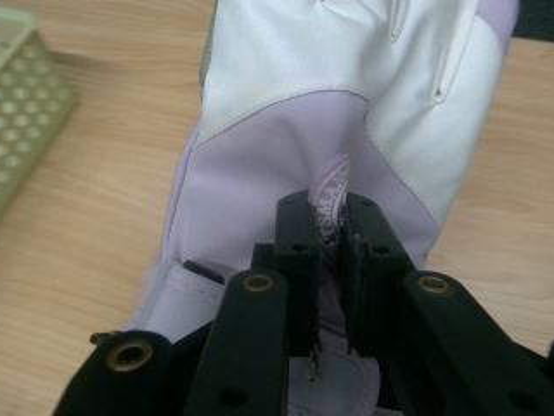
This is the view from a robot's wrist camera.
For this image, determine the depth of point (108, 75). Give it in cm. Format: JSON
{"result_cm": 37.9}
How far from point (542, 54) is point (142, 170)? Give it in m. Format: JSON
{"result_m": 0.389}
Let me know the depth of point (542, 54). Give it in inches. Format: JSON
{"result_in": 13.9}
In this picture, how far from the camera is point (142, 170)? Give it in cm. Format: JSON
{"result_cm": 32.3}
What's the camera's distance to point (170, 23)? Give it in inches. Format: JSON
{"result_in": 16.2}
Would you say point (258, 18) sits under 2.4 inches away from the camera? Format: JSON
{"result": false}
